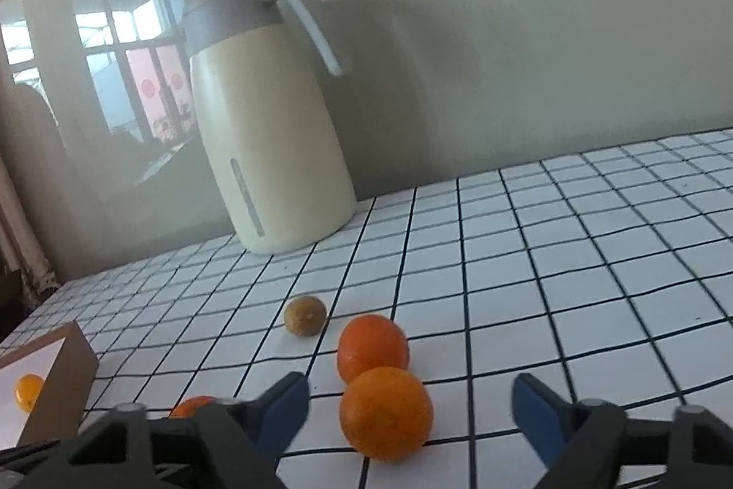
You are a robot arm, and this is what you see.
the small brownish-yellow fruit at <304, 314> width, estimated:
2.7 cm
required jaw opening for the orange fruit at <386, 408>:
3.8 cm
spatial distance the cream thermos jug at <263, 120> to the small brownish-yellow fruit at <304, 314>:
20.1 cm
